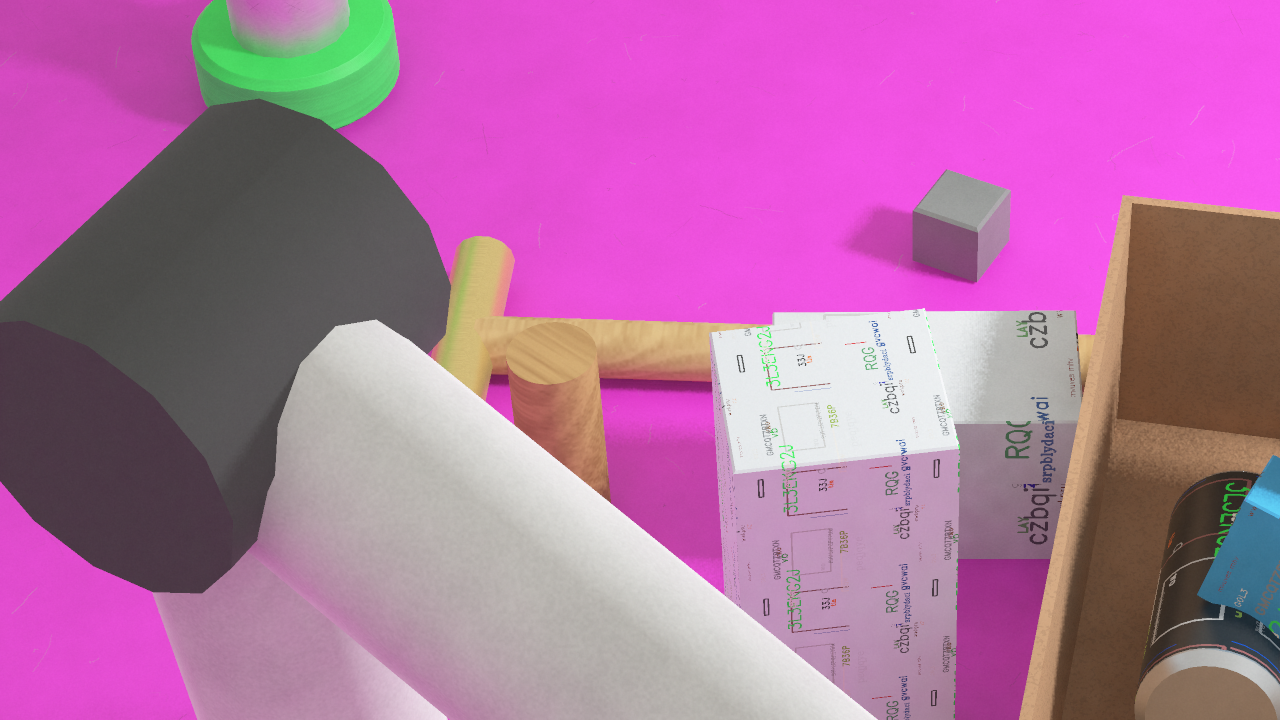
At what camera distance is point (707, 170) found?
1377 millimetres

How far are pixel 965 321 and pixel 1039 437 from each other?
0.207ft

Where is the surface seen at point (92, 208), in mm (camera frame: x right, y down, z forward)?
(-252, -70, 1384)

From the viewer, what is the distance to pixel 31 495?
0.504 metres

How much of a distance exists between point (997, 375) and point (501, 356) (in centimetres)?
22.5

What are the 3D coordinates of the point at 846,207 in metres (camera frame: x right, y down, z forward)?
(0.093, -0.069, 1.353)

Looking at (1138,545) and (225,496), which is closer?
(225,496)

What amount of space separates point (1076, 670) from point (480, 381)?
0.280m

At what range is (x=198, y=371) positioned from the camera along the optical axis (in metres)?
0.469

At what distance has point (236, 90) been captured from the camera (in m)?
1.395

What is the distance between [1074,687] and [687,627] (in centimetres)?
68.6

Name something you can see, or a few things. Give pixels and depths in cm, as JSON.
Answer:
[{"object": "cylinder", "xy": [560, 398], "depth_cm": 115.9}]

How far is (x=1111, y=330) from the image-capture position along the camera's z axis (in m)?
1.134

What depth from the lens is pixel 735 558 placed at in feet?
3.294

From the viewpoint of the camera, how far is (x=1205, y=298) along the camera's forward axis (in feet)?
3.888

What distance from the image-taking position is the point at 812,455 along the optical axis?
96.5cm

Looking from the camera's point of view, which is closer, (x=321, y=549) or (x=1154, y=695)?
(x=321, y=549)
